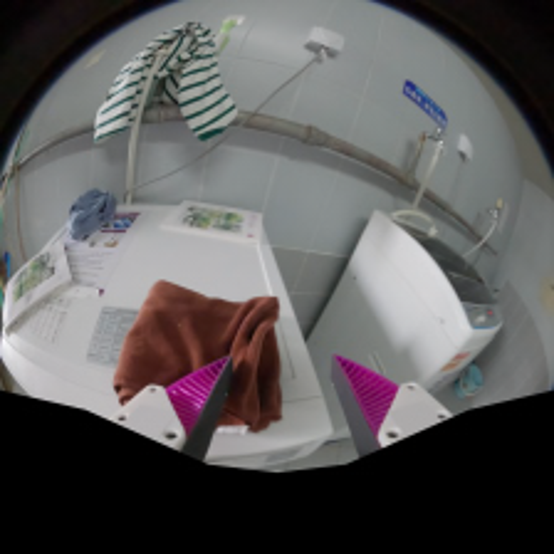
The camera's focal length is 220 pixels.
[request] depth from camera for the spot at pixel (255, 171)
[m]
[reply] Depth: 0.567 m.
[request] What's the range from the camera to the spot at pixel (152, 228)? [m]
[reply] It's 0.426 m away.
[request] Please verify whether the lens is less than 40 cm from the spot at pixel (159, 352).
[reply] Yep
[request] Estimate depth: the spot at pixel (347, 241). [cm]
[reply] 77.8 cm.
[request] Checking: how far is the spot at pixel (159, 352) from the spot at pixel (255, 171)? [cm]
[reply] They're about 54.0 cm apart.
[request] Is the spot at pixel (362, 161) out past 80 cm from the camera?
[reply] Nope
